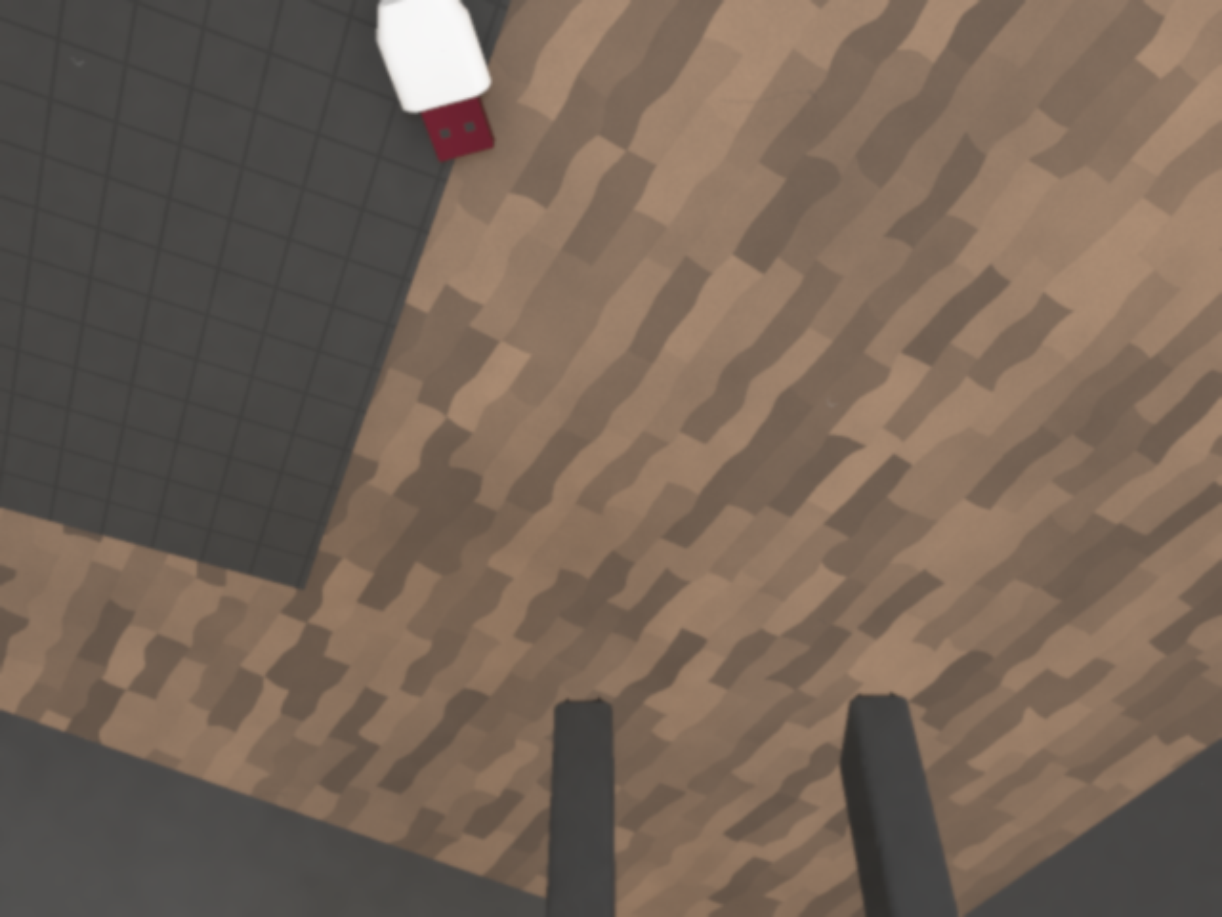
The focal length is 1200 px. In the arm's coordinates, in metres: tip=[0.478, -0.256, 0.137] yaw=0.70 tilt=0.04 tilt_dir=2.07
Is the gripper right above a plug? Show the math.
Plug: pixel (438, 71)
Where the gripper would land: (663, 141)
Error right in the image ≈ -0.045 m
Error up in the image ≈ 0.020 m
Image right, in the arm's axes = (cos(yaw), sin(yaw)) = (cos(0.70), sin(0.70)) = (0.765, 0.644)
Image up, in the arm's axes = (-sin(yaw), cos(yaw)) = (-0.644, 0.765)
Move = error right * image right + error up * image up = -0.045 * (0.765, 0.644) + 0.020 * (-0.644, 0.765) = (-0.047, -0.014) m
New position = tip + move = (0.478, -0.256) + (-0.047, -0.014) = (0.431, -0.270) m
Length of the move = sqrt((-0.047)^2 + (-0.014)^2) = 0.049 m
Lined up (within 0.02 m)? 0.049 >= 0.02, so no
